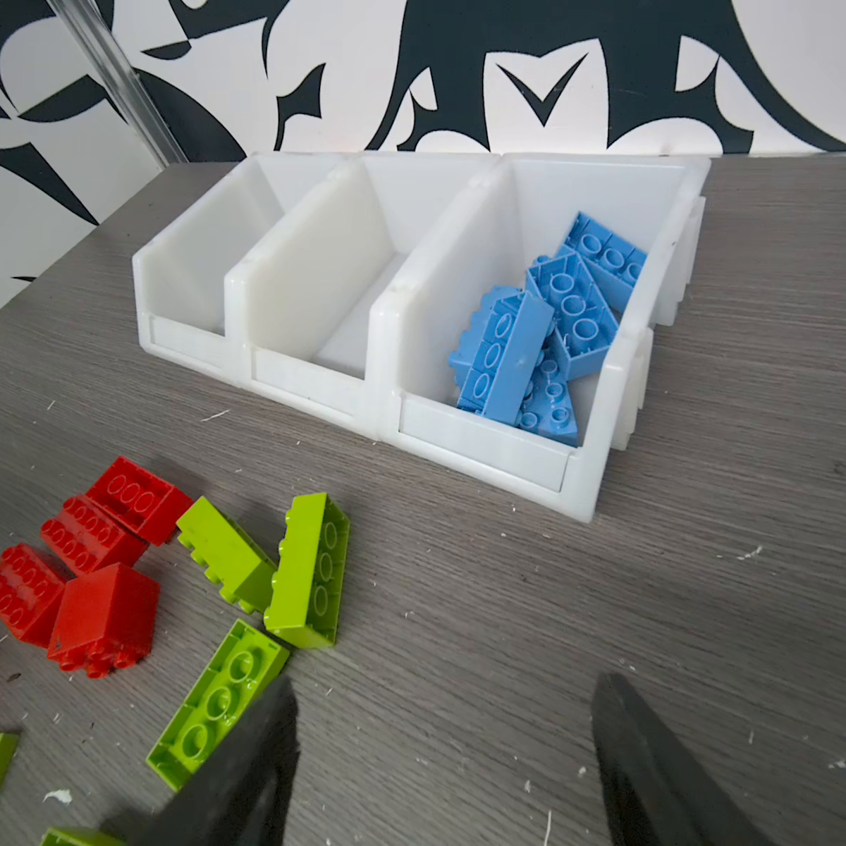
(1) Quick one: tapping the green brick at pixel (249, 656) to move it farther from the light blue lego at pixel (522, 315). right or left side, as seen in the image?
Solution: right
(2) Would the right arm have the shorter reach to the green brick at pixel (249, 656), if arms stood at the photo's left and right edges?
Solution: no
